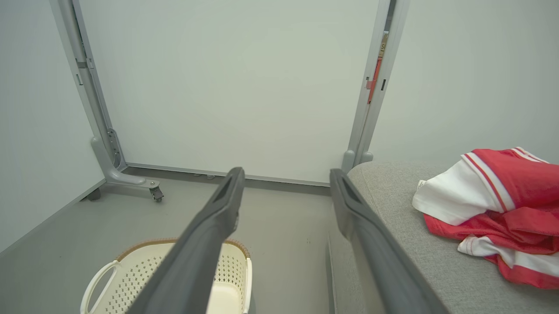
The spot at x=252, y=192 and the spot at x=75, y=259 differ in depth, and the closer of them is the spot at x=75, y=259.
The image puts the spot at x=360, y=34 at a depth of 0.637 m.
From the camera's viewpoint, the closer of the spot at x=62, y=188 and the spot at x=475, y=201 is the spot at x=475, y=201.
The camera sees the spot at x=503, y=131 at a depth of 0.698 m.
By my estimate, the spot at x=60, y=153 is 0.642 m from the camera.
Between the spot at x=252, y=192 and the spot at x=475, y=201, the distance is 0.763 m.
